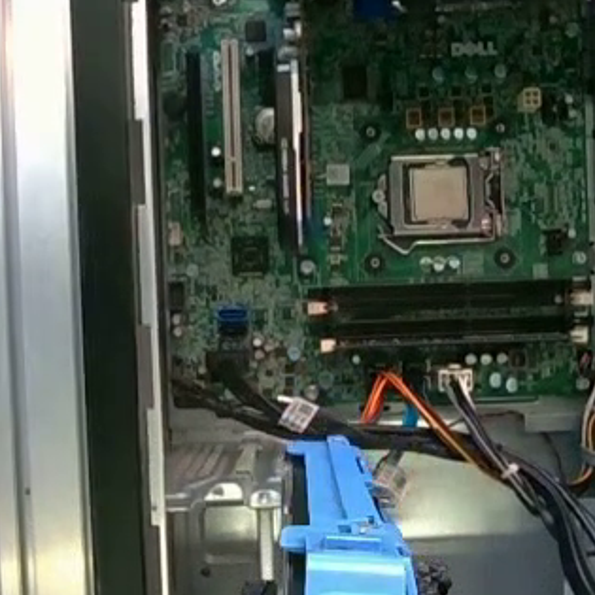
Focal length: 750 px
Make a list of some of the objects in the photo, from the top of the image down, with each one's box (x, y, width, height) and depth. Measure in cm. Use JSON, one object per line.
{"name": "silver processor chip", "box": [408, 164, 62, 59], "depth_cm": 42.4}
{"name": "black cable bundle", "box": [172, 370, 283, 87], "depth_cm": 37.8}

